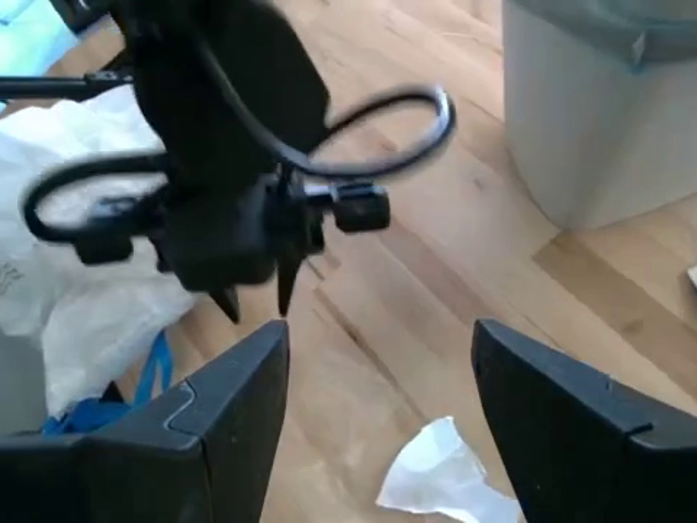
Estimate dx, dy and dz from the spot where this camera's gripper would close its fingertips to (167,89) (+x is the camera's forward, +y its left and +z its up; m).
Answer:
(0.054, 0.072, 0.079)

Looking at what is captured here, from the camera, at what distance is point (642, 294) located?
0.41 m

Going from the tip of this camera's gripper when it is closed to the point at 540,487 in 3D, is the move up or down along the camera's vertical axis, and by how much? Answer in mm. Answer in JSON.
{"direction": "down", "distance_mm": 19}

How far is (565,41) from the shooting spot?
23.8 centimetres

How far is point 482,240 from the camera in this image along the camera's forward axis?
0.46 meters

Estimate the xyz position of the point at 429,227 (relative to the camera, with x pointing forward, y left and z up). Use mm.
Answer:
(474, -81, 34)

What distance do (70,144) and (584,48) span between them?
1.453 feet

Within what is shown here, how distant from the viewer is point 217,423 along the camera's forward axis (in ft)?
0.20

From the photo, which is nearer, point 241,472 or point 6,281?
point 241,472

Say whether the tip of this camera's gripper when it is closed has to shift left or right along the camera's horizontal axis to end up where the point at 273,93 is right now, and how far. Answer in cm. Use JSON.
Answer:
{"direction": "left", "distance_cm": 3.7}

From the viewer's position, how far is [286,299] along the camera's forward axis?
329mm

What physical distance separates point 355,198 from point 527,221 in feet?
0.82

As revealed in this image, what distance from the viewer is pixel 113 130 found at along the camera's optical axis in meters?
0.48

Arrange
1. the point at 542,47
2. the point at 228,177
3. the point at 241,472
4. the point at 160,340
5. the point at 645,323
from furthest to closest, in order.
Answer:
the point at 160,340
the point at 645,323
the point at 542,47
the point at 228,177
the point at 241,472

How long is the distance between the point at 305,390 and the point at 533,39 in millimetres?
344

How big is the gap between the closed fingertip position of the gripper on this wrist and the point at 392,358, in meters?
0.34

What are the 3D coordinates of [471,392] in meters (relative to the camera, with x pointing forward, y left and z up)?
(0.415, -0.108, -0.115)

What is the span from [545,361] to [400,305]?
14.75 inches

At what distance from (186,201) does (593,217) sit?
1.082 feet

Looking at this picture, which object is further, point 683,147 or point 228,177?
point 683,147

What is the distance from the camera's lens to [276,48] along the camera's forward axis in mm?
165

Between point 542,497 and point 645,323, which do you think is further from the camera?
point 645,323

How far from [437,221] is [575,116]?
0.20m

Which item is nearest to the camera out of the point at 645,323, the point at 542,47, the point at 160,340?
the point at 542,47

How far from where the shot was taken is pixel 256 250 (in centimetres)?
22.6

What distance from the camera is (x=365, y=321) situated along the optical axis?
1.508 ft

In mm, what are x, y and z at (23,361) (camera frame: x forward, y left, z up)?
(1442, 1011, -310)
